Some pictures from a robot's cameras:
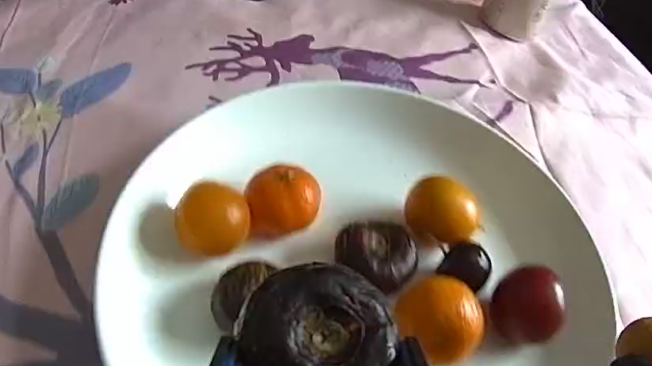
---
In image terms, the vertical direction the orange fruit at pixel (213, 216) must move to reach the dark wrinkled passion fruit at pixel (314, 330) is down.
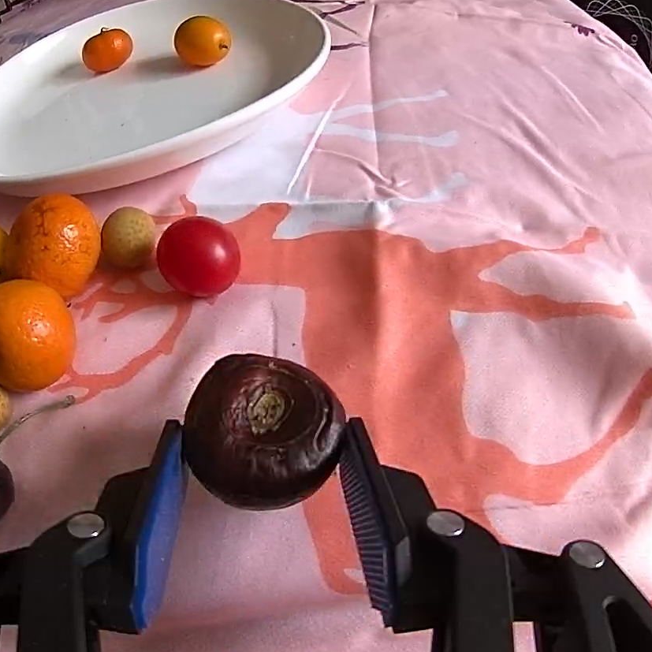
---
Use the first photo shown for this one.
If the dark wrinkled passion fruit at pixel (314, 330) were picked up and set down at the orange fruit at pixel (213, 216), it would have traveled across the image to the left.
